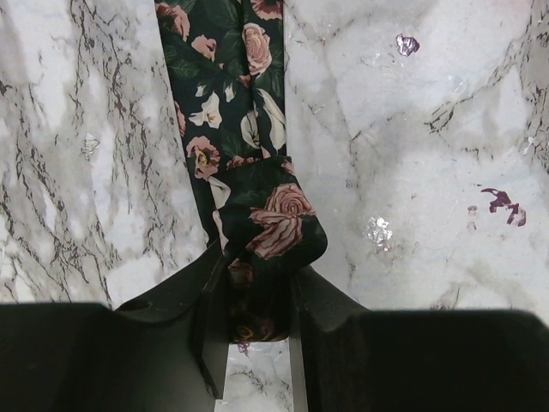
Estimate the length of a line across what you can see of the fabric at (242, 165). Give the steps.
Physical size ~ 4.4 cm
Endpoints: (190, 176), (289, 157)
Size in pixels = sqrt((289 - 190)**2 + (176 - 157)**2) = 101 px
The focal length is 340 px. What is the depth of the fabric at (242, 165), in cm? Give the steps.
Distance = focal length * physical size / size in pixels = 340 * 4.4 / 101 = 14.8 cm
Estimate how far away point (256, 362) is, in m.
0.17
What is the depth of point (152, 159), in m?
0.15
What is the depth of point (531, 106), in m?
0.14
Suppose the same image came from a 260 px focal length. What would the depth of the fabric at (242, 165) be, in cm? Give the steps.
Distance = focal length * physical size / size in pixels = 260 * 4.4 / 101 = 11.3 cm
